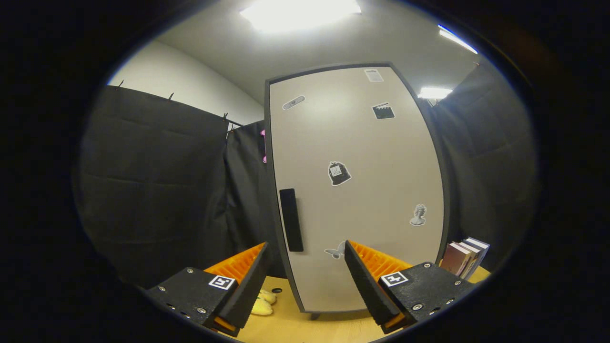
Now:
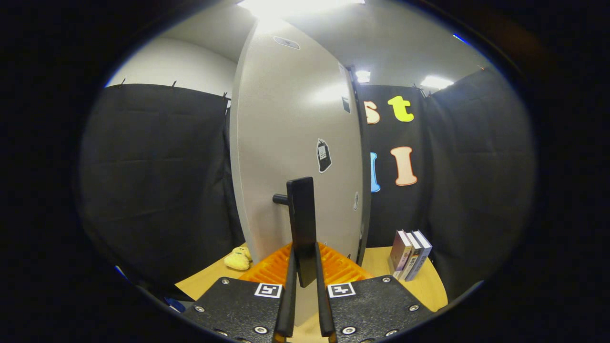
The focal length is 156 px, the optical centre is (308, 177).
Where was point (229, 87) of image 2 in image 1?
[228, 108]
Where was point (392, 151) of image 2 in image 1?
hidden
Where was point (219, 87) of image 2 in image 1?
[217, 107]
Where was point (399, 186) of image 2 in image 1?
hidden
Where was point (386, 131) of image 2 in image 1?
hidden
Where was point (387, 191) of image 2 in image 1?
hidden
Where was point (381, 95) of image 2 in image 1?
hidden
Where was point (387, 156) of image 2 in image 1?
hidden
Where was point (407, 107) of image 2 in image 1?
hidden
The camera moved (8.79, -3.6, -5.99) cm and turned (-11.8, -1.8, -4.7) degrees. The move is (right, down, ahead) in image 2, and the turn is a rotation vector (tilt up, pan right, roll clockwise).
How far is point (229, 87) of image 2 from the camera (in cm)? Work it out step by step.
Same point in image 1: (228, 108)
Lens distortion: too large to triangulate
Depth by eye ≈ 134.9 cm
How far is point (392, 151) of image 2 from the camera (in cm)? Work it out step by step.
Same point in image 1: hidden, so can't triangulate
Depth by eye ≈ 105.3 cm
